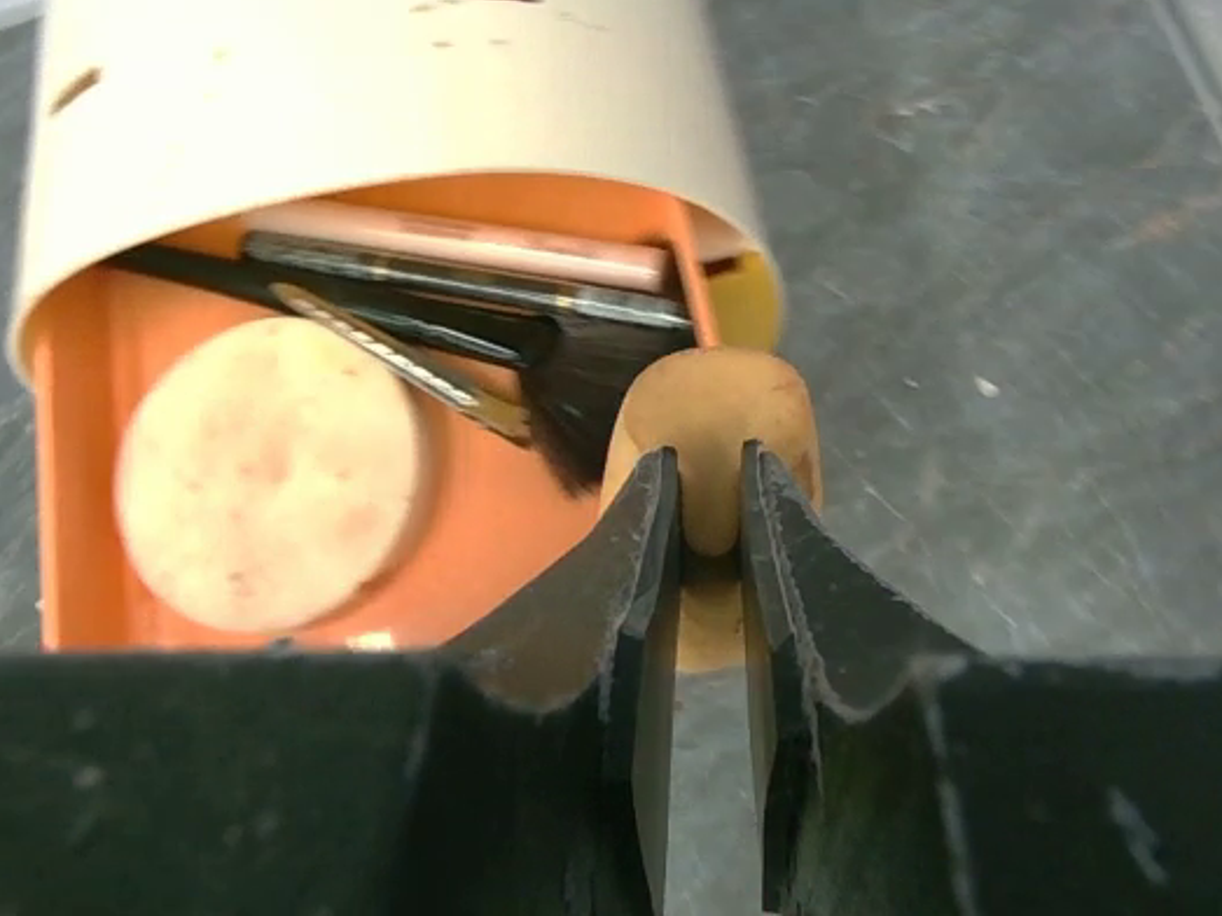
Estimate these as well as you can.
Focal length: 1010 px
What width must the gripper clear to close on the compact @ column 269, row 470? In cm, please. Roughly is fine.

9 centimetres.

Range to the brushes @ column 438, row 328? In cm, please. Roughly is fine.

29 centimetres.

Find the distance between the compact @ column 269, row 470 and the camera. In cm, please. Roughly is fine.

28 centimetres.

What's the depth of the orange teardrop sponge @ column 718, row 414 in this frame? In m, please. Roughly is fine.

0.15 metres.

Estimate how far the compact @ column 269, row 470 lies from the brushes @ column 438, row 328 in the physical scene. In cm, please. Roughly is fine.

6 centimetres.

